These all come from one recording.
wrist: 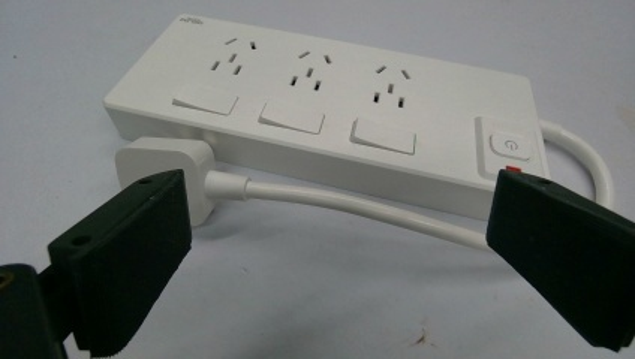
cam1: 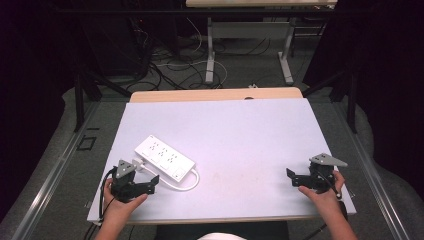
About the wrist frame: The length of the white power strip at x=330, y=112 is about 0.212 m.
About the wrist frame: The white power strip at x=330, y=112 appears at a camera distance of 0.160 m.
